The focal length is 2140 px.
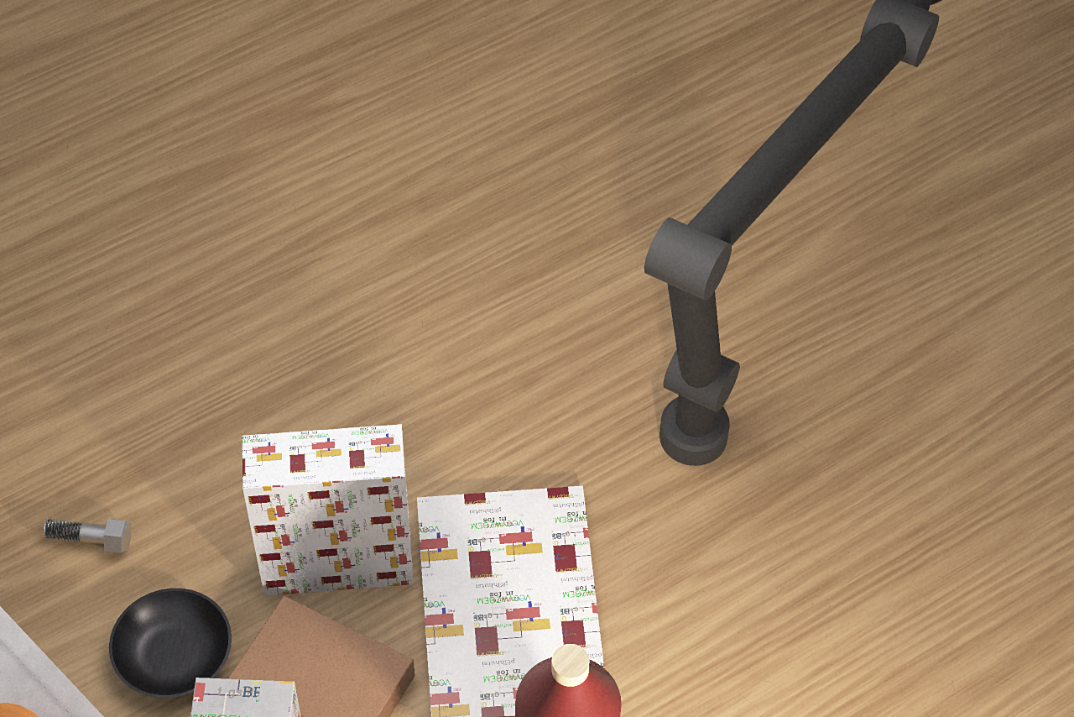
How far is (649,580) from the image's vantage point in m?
2.103

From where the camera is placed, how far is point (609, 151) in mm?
2409

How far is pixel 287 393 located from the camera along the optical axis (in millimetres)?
2222

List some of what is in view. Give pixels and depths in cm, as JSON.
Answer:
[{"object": "book", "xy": [503, 592], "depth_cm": 207.8}]

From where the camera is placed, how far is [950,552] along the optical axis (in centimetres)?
212.4

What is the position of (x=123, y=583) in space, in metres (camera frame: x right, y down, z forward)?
(-0.404, 0.220, 2.096)

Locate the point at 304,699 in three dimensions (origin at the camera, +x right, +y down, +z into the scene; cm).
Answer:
(-21.6, 31.6, 198.7)

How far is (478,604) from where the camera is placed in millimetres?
2071

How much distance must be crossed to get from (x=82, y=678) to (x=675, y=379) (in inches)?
25.04

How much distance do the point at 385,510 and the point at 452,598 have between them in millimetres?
148

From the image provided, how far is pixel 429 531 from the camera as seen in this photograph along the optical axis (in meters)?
2.115

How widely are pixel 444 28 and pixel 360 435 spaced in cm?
72.3

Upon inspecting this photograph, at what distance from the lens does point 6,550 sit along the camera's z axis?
6.938 feet

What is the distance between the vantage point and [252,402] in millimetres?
2215

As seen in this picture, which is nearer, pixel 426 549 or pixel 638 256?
pixel 426 549

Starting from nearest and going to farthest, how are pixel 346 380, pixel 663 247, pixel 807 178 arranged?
1. pixel 663 247
2. pixel 346 380
3. pixel 807 178

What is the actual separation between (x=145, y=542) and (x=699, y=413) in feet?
1.846

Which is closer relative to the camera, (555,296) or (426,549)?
(426,549)
